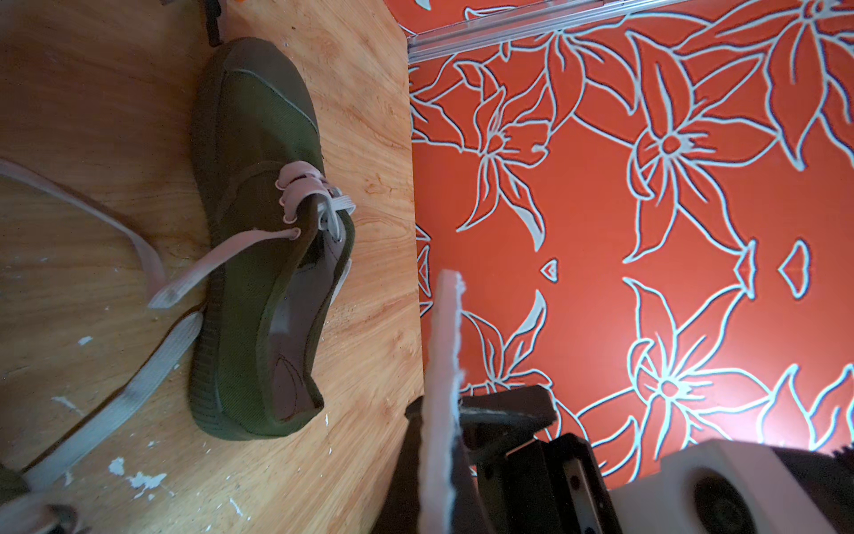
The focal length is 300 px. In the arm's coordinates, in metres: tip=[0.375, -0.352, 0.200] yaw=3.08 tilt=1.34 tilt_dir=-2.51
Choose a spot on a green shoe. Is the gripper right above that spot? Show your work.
Green shoe: pixel (256, 397)
Where the gripper would land: (80, 392)
Offset right in the picture ≈ 0.046 m
Offset up in the picture ≈ -0.008 m
Picture right, in the arm's axes = (cos(yaw), sin(yaw)) = (cos(3.08), sin(3.08)) = (-0.998, 0.062)
Picture up, in the arm's axes = (-sin(yaw), cos(yaw)) = (-0.062, -0.998)
Move = offset right * picture right + offset up * picture up = 0.046 * (-0.998, 0.062) + (-0.008) * (-0.062, -0.998) = (-0.045, 0.011) m
Target = tip + move = (0.375, -0.352) + (-0.045, 0.011) = (0.330, -0.341) m
Length of the move = sqrt((-0.045)^2 + 0.011^2) = 0.046 m
Lined up (within 0.02 m)? 0.046 >= 0.02, so no
